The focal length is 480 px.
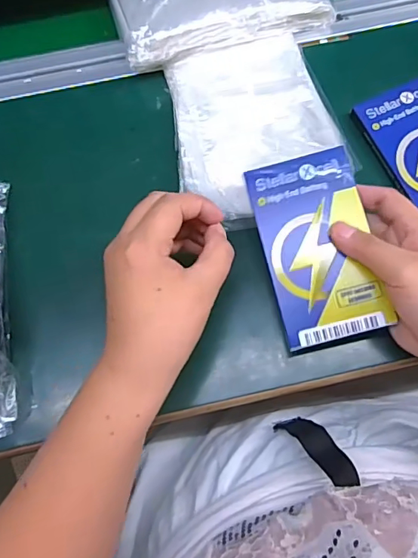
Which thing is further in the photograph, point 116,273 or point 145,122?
point 145,122

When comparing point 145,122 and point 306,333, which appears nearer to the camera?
point 306,333

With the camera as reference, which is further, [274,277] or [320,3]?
[320,3]

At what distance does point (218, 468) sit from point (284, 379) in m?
0.108

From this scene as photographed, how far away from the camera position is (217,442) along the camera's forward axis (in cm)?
43.1

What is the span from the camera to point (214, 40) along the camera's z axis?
15.90 inches

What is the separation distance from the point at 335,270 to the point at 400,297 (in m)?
0.050

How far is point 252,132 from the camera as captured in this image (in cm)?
38.7

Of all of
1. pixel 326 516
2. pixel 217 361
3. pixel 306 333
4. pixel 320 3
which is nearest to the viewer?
pixel 326 516

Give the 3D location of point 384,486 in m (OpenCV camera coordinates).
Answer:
(0.103, 0.120, 0.274)

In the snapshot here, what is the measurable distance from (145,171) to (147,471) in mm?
272

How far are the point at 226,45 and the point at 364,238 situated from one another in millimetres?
224

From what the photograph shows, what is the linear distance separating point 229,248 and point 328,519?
16.6 centimetres

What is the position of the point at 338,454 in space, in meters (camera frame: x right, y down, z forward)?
(0.096, 0.127, 0.344)

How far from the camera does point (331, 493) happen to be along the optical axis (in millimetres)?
269

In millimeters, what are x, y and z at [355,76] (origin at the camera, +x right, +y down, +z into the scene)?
(133, -183, 410)

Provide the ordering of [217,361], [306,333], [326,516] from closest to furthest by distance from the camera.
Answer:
[326,516] → [306,333] → [217,361]

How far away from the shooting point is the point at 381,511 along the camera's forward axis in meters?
0.251

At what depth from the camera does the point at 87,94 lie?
0.431 m

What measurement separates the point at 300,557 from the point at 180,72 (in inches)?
14.57

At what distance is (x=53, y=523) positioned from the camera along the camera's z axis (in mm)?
286

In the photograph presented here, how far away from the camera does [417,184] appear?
14.38 inches

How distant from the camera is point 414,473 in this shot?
346mm
